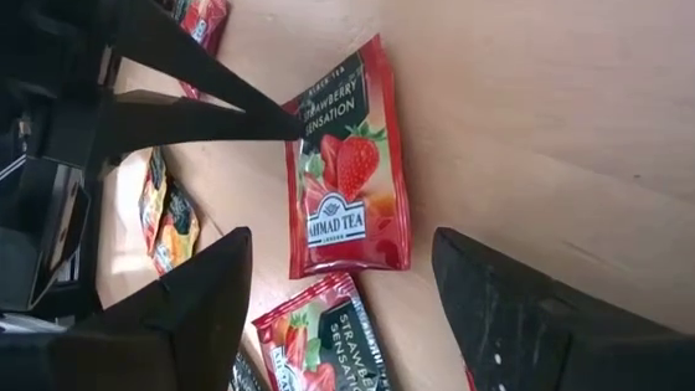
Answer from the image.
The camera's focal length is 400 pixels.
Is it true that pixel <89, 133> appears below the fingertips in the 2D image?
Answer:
No.
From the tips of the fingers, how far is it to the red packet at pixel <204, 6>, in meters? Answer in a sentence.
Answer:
The straight-line distance between the gripper tips and the red packet at pixel <204, 6> is 0.191 m.
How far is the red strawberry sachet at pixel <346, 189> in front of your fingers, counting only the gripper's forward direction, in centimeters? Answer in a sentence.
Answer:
In the pointing direction, the distance still to close between the jaws and the red strawberry sachet at pixel <346, 189> is 3.7 cm.
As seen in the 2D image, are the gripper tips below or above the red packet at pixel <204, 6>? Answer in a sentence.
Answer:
The gripper tips appear below the red packet at pixel <204, 6> in the 2D image.
